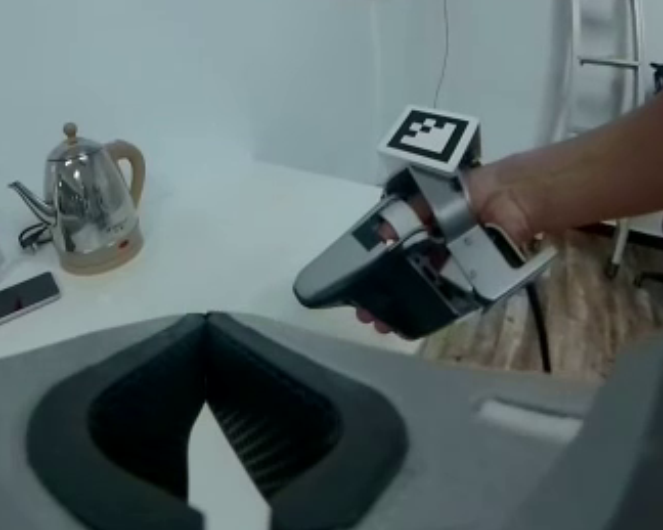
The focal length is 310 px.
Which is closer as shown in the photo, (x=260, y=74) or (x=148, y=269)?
(x=148, y=269)

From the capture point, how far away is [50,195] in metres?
0.331

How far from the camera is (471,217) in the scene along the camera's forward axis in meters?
0.225

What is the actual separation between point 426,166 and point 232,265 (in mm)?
344

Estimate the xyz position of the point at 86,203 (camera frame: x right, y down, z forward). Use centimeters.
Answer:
(-36.7, -7.6, 36.7)

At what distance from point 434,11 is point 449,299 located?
84.17 inches

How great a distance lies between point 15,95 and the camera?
0.283 meters

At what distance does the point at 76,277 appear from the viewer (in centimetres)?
39.9

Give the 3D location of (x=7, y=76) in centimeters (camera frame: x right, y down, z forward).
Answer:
(-52.7, -29.3, 25.5)

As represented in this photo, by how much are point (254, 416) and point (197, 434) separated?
8.73 inches

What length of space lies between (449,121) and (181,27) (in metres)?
0.635

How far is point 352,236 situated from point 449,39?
212.6 centimetres

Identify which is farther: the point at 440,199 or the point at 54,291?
the point at 54,291

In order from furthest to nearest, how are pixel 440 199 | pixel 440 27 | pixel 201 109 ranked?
1. pixel 440 27
2. pixel 201 109
3. pixel 440 199

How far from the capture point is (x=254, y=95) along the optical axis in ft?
2.521

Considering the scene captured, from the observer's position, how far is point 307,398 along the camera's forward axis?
78 mm

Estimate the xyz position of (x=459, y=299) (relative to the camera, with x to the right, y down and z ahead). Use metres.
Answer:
(0.099, 0.029, 0.259)

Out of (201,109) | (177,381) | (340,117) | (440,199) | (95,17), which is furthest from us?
(340,117)

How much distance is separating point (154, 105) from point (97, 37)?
0.646 ft

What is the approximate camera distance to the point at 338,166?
130.7cm

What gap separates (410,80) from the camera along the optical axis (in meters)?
1.585

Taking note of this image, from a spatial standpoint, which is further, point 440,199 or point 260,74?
point 260,74

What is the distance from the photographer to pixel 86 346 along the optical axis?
0.071 metres
